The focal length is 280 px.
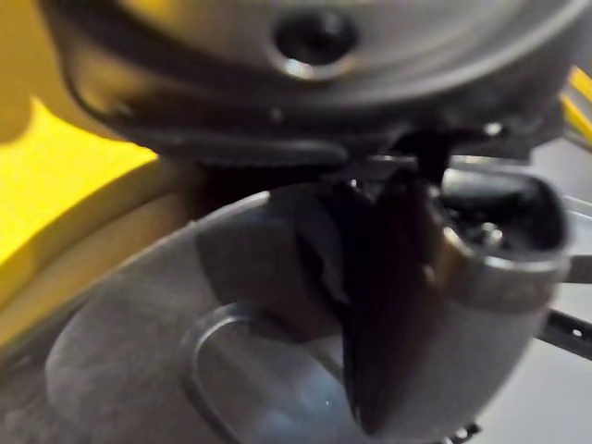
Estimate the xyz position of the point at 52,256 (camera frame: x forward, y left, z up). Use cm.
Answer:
(7.2, 6.7, -0.4)

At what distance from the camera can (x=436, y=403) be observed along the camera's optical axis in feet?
0.19

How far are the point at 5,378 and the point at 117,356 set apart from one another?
2.8cm

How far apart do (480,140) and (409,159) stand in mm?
13

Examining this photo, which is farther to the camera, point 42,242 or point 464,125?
point 42,242

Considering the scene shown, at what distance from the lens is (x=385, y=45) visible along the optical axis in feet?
0.14

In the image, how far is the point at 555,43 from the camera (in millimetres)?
64

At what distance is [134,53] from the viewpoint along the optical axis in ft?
0.14

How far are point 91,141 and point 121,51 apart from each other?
4.2 cm

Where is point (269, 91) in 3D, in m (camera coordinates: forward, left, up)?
(0.048, 0.007, 0.026)

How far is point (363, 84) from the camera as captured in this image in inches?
1.80

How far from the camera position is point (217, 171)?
0.07 m

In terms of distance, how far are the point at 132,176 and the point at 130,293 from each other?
32 millimetres

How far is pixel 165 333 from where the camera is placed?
0.270 feet

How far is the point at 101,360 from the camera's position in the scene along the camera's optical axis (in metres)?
0.08

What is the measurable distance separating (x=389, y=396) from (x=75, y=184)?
0.09 metres

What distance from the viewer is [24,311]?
0.07m

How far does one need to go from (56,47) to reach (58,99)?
39 millimetres

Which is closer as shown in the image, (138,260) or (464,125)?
(464,125)

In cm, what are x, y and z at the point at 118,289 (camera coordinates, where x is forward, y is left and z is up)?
(7.5, 5.1, -1.4)

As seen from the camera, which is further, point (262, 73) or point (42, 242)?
point (42, 242)
